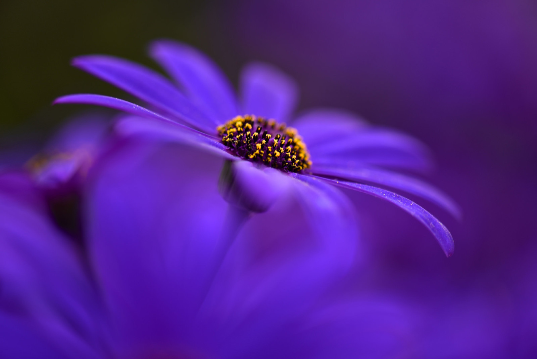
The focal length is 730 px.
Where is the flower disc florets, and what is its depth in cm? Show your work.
Location: (265, 143)
Edge pixels: (219, 125), (310, 161)
Size in pixels = sqrt((310 - 219)^2 + (161 - 125)^2) = 98 px
Real size ≈ 1.2 cm
Depth = focal length * real size / size in pixels = 730 * 1.2 / 98 = 8.9 cm
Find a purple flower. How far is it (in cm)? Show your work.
Location: (264, 137)
Edge pixels: (75, 63), (458, 211)
Size in pixels = sqrt((458 - 75)^2 + (211 - 63)^2) = 411 px
Real size ≈ 4.9 cm
Depth = focal length * real size / size in pixels = 730 * 4.9 / 411 = 8.7 cm
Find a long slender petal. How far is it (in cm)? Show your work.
Location: (149, 121)
Edge pixels: (60, 97), (231, 158)
Size in pixels = sqrt((231 - 60)^2 + (158 - 97)^2) = 182 px
Real size ≈ 1.8 cm
Depth = focal length * real size / size in pixels = 730 * 1.8 / 182 = 7.2 cm
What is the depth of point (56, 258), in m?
0.085
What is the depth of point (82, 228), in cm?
9.0
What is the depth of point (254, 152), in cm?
8.4
